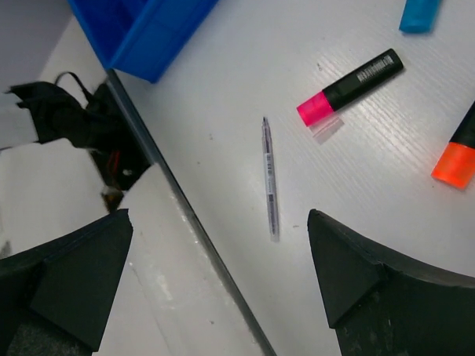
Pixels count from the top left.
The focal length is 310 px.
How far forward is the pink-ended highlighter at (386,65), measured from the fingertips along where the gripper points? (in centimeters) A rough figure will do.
18
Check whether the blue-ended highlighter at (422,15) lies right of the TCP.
yes
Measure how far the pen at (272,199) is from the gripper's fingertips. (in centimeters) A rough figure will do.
21
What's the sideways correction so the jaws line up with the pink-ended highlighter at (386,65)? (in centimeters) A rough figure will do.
right 15
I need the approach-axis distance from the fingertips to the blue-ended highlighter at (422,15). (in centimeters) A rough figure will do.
20
